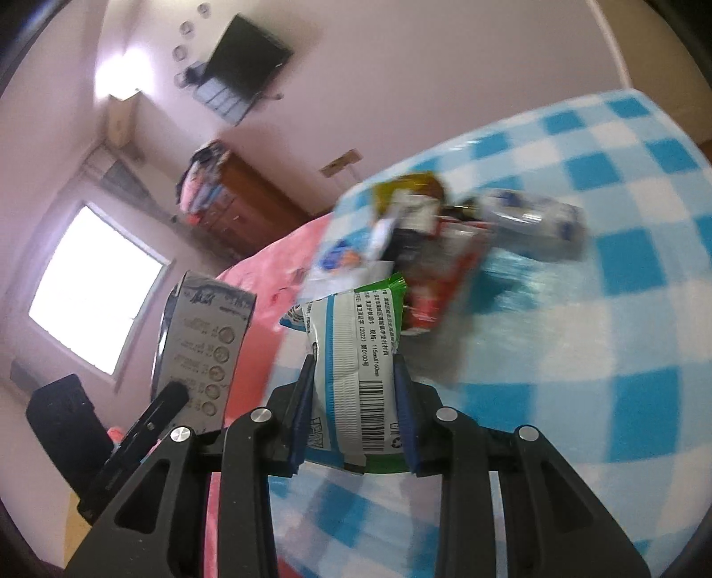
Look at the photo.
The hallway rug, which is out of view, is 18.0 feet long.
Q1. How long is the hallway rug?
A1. 18.0 feet

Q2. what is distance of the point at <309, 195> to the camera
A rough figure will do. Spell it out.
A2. Two hundred five centimetres

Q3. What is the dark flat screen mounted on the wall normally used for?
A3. Watching shows or videos

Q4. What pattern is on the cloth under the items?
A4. The cloth has a blue and white checkered pattern.

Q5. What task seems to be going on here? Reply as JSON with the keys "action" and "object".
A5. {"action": "gripping", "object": "packet with a barcode"}

